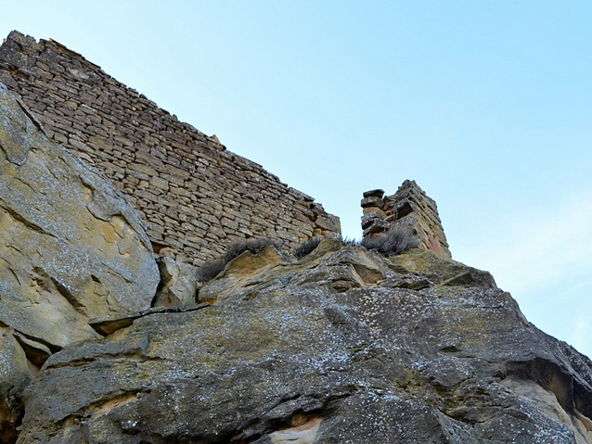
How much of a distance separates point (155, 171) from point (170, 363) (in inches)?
156

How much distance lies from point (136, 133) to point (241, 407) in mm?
4792

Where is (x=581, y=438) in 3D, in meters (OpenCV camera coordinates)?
(1.44, 1.09, 4.25)

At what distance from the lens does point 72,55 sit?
8.44 m

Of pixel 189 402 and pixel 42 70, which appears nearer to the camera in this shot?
pixel 189 402

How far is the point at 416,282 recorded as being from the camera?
17.3ft

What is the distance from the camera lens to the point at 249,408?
4074 mm

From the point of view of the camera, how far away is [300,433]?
3.91 metres

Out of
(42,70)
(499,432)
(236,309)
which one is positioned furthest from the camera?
(42,70)

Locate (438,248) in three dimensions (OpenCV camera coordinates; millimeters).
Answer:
(1550, 293, 9195)

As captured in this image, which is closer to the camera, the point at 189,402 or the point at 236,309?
the point at 189,402

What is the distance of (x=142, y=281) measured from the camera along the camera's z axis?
5790 mm

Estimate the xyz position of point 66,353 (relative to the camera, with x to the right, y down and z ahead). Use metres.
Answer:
(-1.23, 0.71, 4.58)

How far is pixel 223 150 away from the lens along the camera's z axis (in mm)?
9054

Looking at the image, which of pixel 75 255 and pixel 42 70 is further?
pixel 42 70

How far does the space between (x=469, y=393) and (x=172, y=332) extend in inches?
65.9

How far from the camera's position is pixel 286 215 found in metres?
9.18

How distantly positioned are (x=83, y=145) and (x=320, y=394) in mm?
4568

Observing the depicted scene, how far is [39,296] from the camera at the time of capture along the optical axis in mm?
4963

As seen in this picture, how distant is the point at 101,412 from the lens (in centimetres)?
417

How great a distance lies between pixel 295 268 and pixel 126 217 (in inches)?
51.9

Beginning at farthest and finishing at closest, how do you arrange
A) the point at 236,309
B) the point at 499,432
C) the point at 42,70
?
1. the point at 42,70
2. the point at 236,309
3. the point at 499,432

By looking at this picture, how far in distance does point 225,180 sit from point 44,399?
4.77m
